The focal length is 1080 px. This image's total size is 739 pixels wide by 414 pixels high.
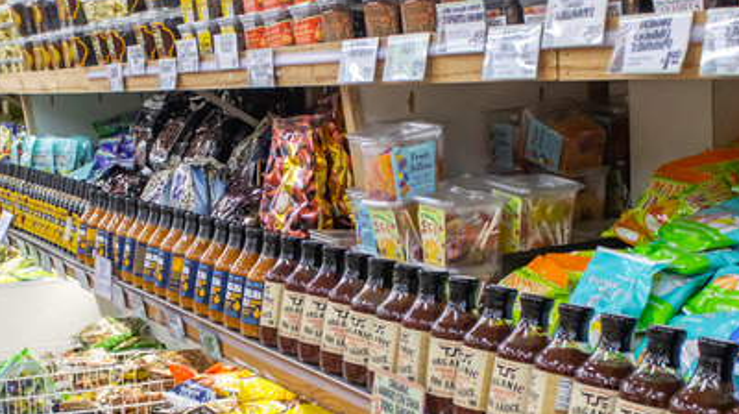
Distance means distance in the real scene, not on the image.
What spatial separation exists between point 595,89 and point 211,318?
0.90 meters

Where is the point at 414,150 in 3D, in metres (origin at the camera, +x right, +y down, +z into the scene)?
(0.08, -0.10, 1.91)

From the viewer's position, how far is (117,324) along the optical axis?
3.17m

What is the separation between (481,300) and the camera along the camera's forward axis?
157cm

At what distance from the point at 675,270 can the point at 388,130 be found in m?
0.65

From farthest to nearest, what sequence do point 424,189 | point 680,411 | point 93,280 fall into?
1. point 93,280
2. point 424,189
3. point 680,411

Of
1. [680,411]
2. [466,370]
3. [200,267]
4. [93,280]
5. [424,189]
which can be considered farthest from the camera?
[93,280]

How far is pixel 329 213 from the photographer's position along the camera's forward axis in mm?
2255

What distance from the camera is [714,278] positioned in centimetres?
148

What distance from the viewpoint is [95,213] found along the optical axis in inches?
117

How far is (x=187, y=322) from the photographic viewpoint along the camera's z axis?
2.35 meters

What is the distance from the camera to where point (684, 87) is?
1.92m

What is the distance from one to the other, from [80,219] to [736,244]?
1.99 m

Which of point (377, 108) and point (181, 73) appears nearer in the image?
point (377, 108)

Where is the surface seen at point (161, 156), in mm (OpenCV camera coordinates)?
(-599, -148, 3096)

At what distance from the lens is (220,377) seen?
2475 millimetres

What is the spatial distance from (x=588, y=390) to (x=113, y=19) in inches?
81.1

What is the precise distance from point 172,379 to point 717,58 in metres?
1.72

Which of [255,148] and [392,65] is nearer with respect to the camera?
[392,65]

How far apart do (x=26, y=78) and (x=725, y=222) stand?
275 centimetres

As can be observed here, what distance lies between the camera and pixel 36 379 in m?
2.56

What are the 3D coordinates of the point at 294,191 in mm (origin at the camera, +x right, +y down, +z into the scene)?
(-157, -33, 2270)

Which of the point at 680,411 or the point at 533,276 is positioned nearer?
the point at 680,411
